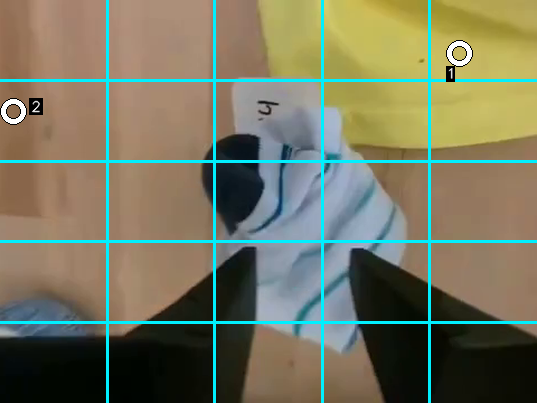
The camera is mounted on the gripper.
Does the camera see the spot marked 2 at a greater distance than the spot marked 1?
Yes.
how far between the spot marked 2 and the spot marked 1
It comes to 8.1in.
